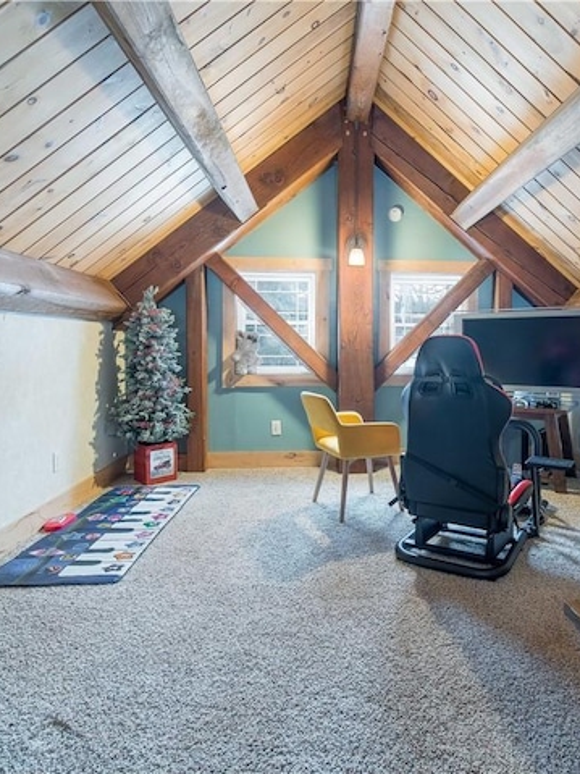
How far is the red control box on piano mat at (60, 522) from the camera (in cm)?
313.1
